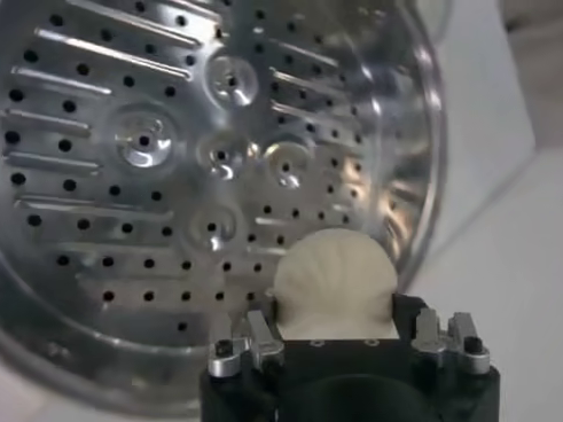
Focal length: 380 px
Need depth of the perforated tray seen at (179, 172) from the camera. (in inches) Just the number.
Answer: 10.4
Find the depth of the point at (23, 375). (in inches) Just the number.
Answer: 7.2
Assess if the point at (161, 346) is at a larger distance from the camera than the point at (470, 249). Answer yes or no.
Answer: No.
